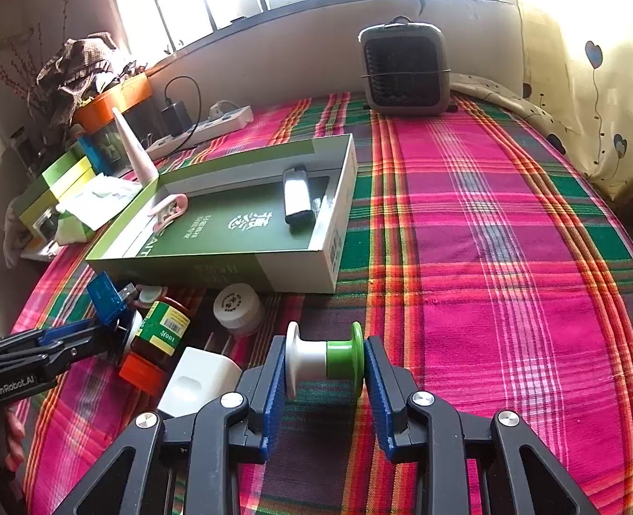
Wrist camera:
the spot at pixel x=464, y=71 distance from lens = 41.9 cm
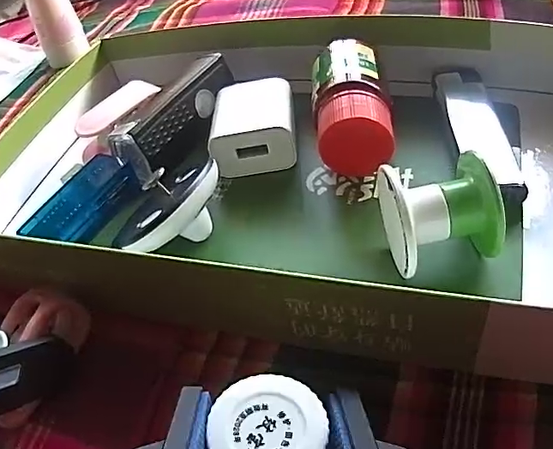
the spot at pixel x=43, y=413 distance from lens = 15.2 cm
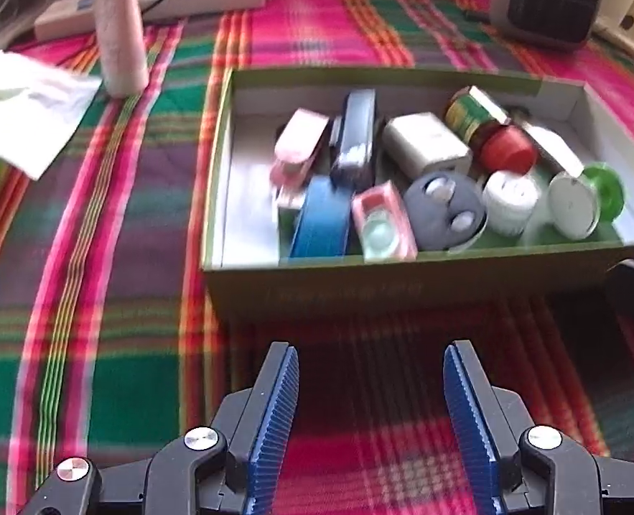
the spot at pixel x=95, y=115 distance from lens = 26.8 cm
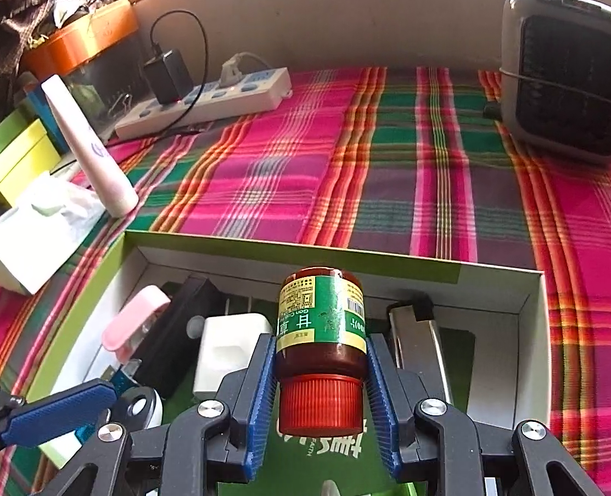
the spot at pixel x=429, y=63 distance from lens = 38.0 cm
